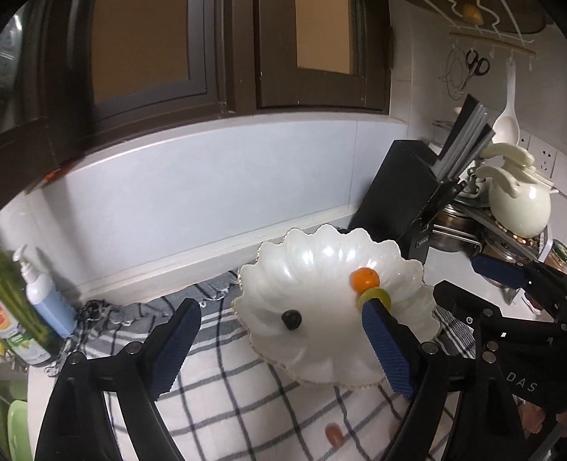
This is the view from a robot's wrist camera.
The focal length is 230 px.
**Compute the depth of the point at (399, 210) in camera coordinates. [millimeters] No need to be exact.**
354 mm

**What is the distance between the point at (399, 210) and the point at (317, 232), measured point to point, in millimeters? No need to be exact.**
149 mm

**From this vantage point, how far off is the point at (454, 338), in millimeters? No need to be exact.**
267 mm

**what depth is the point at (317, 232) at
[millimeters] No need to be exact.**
409 mm

